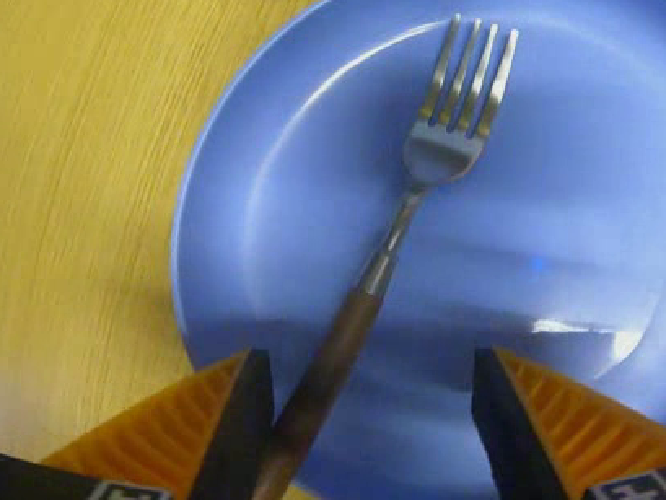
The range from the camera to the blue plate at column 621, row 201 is 5.9 inches.
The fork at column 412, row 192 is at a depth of 6.5 inches.
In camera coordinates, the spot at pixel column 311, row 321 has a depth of 7.0 inches.
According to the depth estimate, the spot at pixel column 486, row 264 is 6.4 inches from the camera.
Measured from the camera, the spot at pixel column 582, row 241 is 6.0 inches away.
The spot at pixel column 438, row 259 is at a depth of 6.6 inches.
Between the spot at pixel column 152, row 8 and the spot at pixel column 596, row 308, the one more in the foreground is the spot at pixel column 596, row 308.
